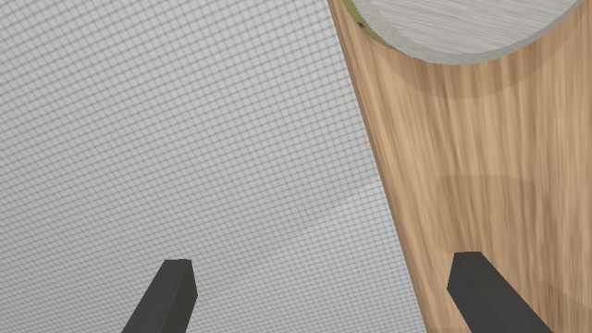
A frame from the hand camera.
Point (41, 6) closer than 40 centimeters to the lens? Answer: No.
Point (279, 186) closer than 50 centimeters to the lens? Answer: No.
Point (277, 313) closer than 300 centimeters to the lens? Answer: Yes.
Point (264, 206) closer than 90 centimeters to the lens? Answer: No.
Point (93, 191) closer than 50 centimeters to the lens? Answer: No.
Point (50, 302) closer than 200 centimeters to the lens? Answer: Yes.
